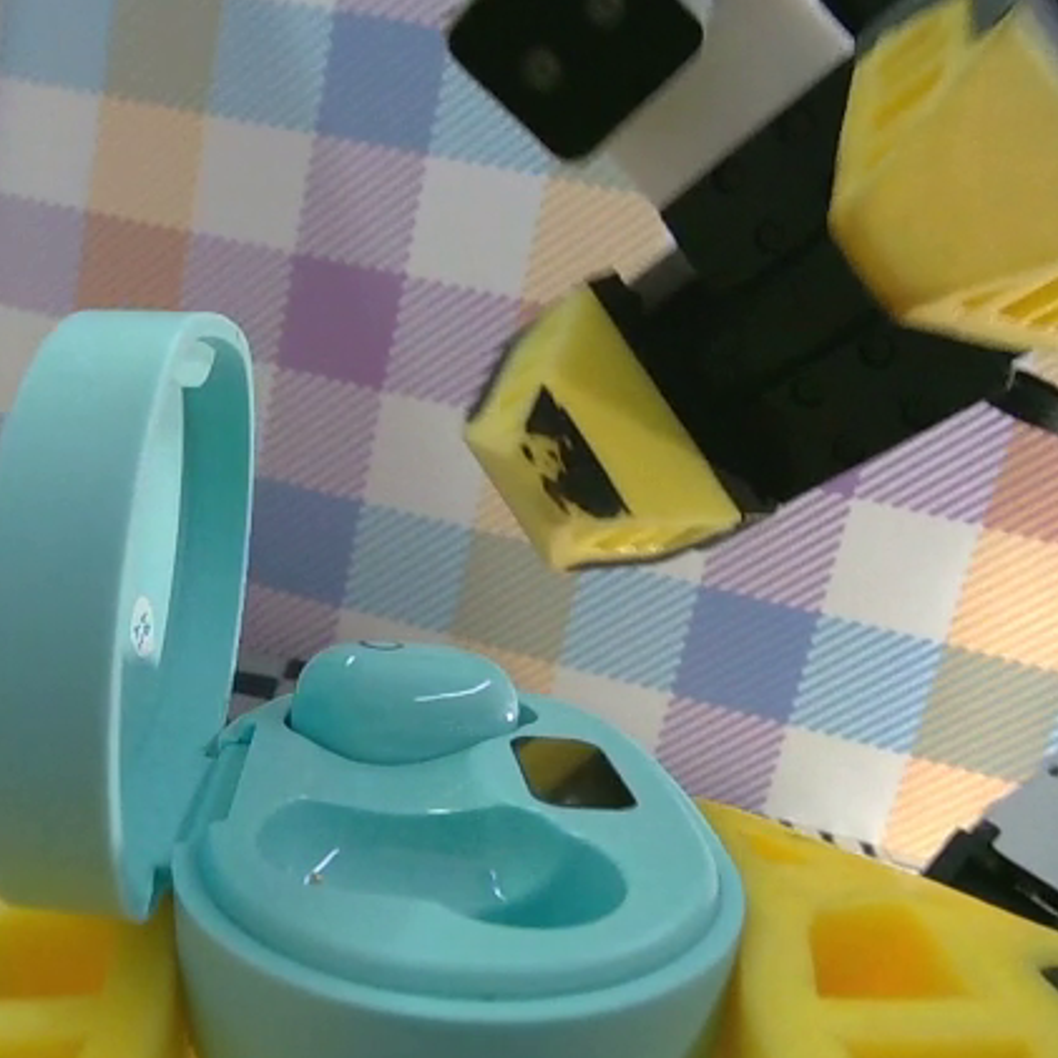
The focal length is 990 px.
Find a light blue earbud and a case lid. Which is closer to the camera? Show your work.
Light blue earbud: at (378, 704), depth ≈ 8.4 cm
Case lid: at (111, 566), depth ≈ 5.3 cm
Depths: 5.3 < 8.4
Closer to the camera: case lid
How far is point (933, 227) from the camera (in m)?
0.118
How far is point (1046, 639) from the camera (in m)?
0.687
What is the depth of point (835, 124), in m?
0.182
